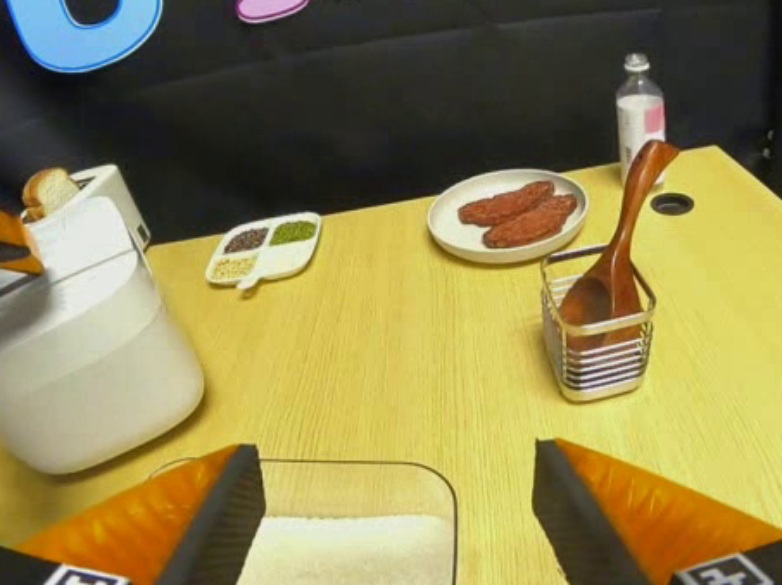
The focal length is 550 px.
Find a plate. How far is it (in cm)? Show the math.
Position in the image: (453, 235)
Opposite edges: (427, 216), (586, 216)
Size in pixels = 586 - 427 = 159 px
True size ≈ 20.5 cm
Depth = focal length * true size / size in pixels = 550 * 20.5 / 159 = 70.9 cm
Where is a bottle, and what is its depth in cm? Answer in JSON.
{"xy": [637, 92], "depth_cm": 62.3}
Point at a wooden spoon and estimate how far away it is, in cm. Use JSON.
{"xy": [606, 295], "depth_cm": 40.9}
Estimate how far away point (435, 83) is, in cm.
84.1
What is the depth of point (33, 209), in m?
0.673
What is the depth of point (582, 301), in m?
0.425
